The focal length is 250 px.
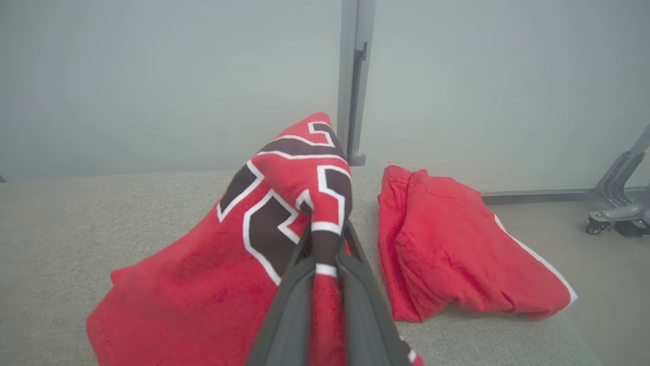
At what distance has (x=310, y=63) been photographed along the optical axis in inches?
21.91

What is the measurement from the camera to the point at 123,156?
654 mm

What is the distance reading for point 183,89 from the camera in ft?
1.857

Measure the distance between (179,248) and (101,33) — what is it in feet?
2.090

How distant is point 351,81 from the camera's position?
23.18 inches

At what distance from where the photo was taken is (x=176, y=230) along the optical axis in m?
0.275

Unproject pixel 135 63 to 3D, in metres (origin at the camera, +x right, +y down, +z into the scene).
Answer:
(-0.407, -0.302, 0.525)

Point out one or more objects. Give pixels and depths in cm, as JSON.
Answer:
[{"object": "red jersey", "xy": [203, 285], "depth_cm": 12.0}]

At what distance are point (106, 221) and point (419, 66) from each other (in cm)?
65.4

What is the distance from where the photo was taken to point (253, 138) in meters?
0.653

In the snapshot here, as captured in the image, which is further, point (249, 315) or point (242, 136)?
point (242, 136)

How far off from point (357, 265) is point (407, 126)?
0.671 metres

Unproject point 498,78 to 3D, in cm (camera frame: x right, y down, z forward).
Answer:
(43.0, -30.9, 60.5)

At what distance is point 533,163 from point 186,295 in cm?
100.3

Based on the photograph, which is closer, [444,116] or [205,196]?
[205,196]

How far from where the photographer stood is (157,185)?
1.164 feet

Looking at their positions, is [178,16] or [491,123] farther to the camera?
[491,123]

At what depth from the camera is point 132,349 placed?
5.49 inches
